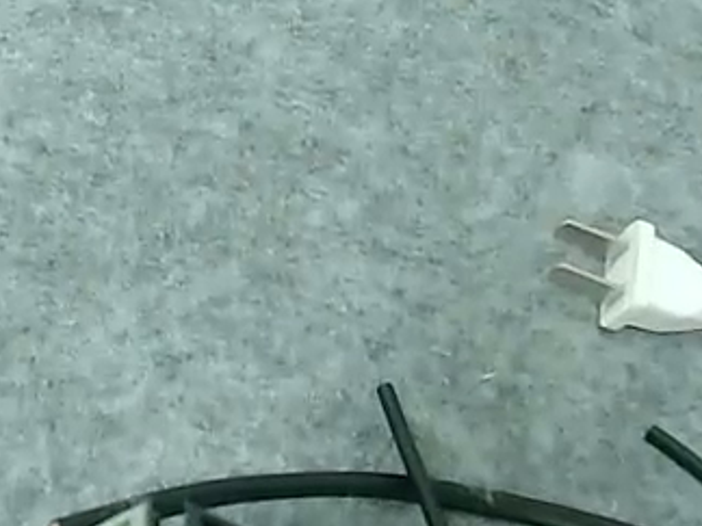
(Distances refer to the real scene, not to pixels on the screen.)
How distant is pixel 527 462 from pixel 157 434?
0.07m

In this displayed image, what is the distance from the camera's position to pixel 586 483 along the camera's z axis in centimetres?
19.9

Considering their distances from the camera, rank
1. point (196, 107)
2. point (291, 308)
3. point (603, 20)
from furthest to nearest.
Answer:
point (603, 20) → point (196, 107) → point (291, 308)

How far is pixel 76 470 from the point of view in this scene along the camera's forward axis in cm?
17.9

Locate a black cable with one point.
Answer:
(289, 488)

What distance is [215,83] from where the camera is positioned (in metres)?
0.24

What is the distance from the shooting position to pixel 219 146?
228 mm

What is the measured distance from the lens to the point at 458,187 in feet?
0.77

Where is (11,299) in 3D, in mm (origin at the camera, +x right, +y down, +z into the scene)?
(-69, 7, 195)

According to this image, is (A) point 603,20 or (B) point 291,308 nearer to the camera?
(B) point 291,308

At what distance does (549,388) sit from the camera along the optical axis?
21.0 centimetres

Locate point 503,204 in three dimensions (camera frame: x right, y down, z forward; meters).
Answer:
(0.035, -0.013, 0.236)

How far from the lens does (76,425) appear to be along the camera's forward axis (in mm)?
183

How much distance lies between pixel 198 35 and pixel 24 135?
52mm

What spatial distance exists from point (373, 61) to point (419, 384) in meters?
0.09

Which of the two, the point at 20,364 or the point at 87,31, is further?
the point at 87,31

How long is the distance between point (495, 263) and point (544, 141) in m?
0.04

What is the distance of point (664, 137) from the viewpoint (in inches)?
10.13
